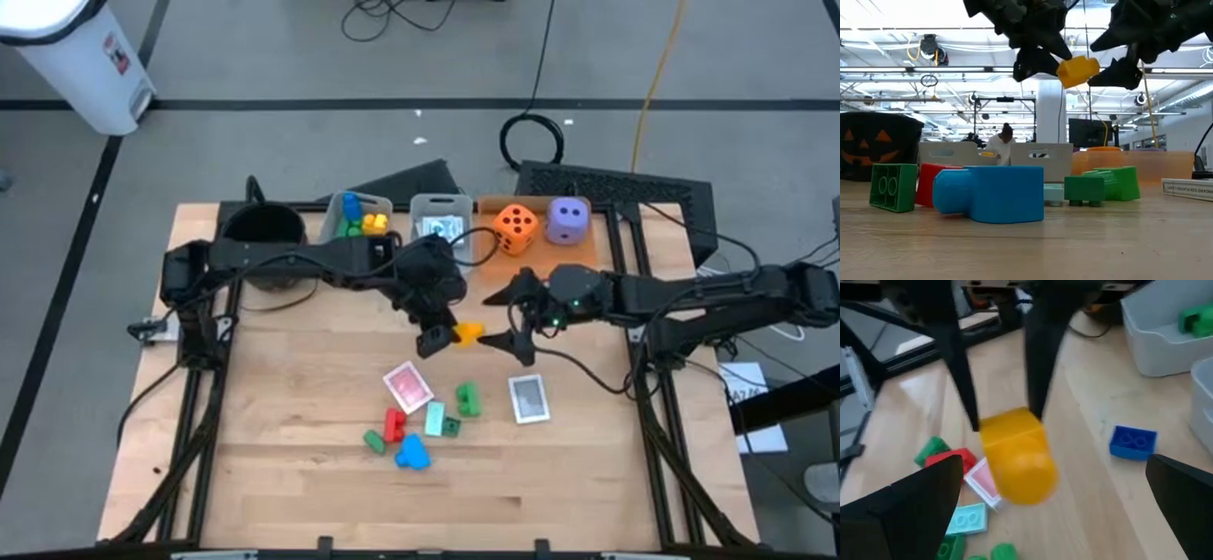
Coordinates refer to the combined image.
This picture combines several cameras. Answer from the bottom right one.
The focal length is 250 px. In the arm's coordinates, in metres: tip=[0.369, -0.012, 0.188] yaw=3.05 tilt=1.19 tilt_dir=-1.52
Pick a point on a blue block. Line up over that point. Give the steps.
Blue block: at (1134, 443)
Spot straight below the gripper: (1054, 464)
Error right in the image ≈ 0.062 m
Error up in the image ≈ 0.124 m
Image right, in the arm's axes = (cos(yaw), sin(yaw)) = (cos(3.05), sin(3.05)) = (-0.996, 0.091)
Image up, in the arm's axes = (-sin(yaw), cos(yaw)) = (-0.091, -0.996)
Move = error right · image right + error up · image up = 0.062 · (-0.996, 0.091) + 0.124 · (-0.091, -0.996) = (-0.073, -0.118) m
Target = tip + move = (0.369, -0.012) + (-0.073, -0.118) = (0.296, -0.130) m
Length of the move = √((-0.073)² + (-0.118)²) = 0.139 m
Lined up before moving (within 0.02 m)? 0.139 ≥ 0.02, so no
